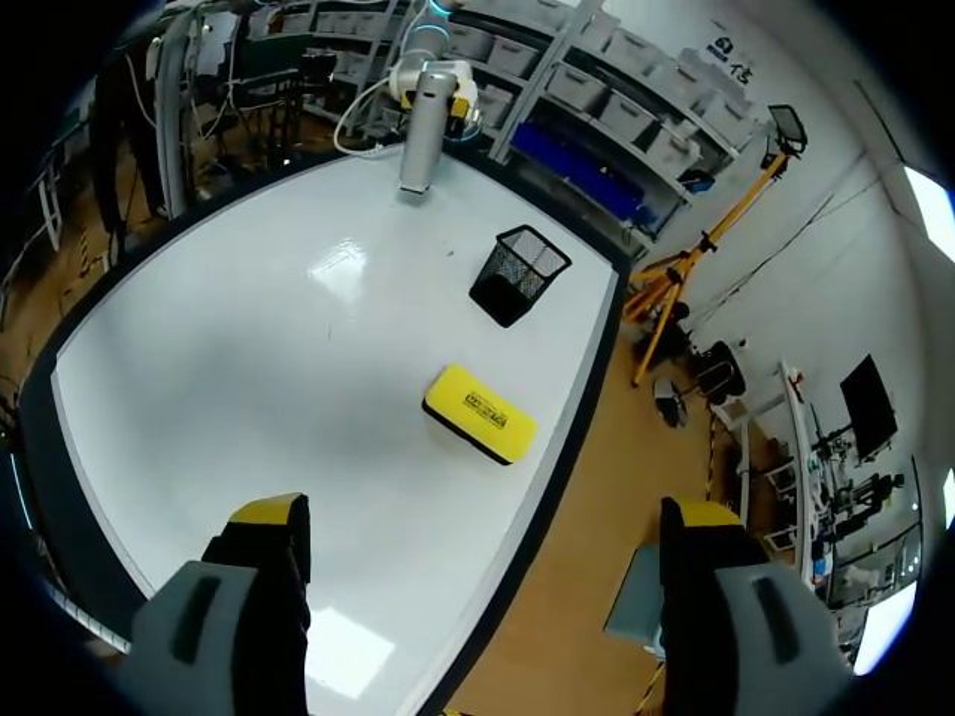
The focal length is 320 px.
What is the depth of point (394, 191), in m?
0.469
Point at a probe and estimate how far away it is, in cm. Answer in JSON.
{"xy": [421, 142], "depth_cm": 33.7}
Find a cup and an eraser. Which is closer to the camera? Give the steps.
Cup: at (518, 273), depth ≈ 34.4 cm
Eraser: at (478, 413), depth ≈ 29.3 cm
Depths: 29.3 < 34.4
Closer: eraser
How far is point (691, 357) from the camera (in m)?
2.303
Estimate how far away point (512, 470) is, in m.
0.305
